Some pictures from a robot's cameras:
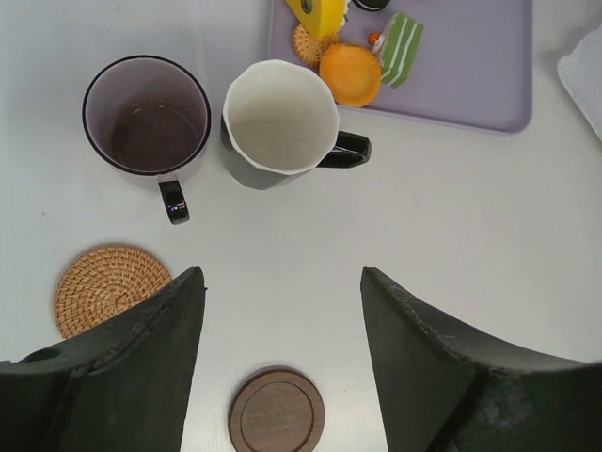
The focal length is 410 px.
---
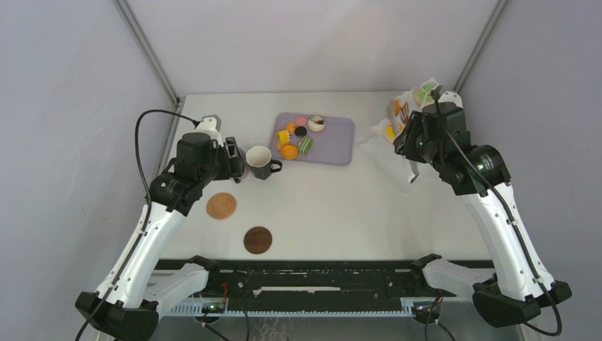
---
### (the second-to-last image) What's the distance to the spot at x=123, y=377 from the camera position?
7.3 centimetres

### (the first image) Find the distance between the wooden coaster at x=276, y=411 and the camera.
36.9 centimetres

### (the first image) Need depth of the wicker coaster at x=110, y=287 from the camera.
34.3 centimetres

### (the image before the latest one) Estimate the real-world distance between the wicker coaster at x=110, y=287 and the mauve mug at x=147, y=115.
15.5 centimetres

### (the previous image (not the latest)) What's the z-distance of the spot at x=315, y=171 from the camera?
40.5 centimetres

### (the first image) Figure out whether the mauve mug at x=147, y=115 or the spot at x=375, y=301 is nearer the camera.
The spot at x=375, y=301

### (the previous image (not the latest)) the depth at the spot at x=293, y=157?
34.4 centimetres

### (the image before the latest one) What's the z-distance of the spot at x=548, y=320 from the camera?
45.9 centimetres

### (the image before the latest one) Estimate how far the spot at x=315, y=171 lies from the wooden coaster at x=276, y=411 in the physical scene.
23.1 centimetres

